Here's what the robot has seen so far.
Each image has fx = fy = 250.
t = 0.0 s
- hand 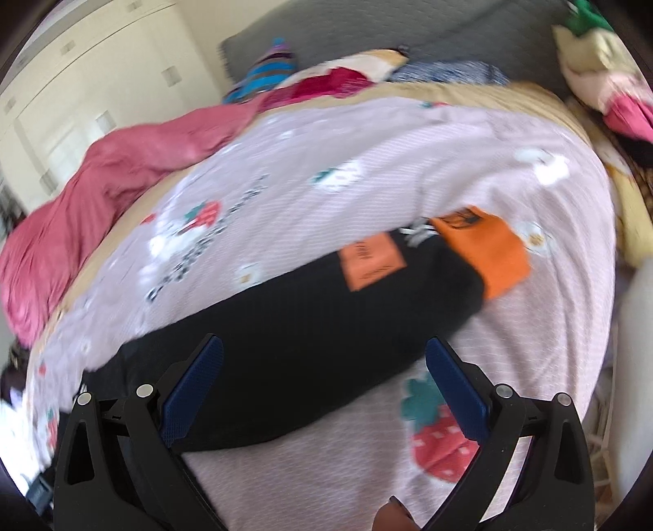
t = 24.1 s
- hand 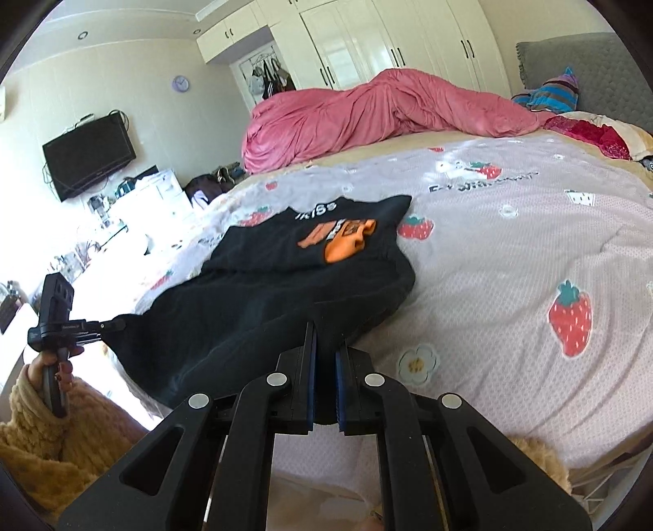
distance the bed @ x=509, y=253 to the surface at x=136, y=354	489 mm.
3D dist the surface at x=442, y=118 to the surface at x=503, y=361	1287 mm.
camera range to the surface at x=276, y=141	1290 mm.
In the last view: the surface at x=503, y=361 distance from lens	141 mm.
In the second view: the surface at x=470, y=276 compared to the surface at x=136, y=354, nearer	The surface at x=470, y=276.
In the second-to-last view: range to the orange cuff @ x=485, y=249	135 mm.
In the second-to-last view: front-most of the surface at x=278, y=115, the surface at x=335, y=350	The surface at x=335, y=350.
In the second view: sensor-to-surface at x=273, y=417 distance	62 mm.
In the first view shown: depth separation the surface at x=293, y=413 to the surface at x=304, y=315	45 mm.
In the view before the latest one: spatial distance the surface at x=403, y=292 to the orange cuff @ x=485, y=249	61 mm.
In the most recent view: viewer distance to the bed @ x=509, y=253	228 mm.
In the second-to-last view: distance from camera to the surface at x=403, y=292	153 mm.
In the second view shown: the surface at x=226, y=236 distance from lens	533 mm.
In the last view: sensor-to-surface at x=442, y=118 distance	1007 mm.
